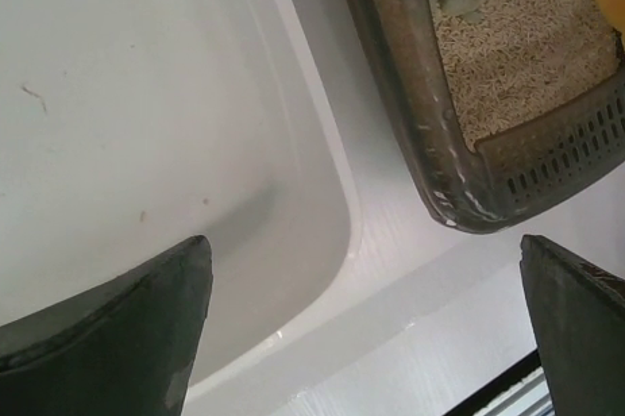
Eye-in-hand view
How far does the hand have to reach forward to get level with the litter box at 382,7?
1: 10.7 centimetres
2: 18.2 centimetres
2
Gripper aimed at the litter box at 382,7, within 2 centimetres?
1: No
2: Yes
1
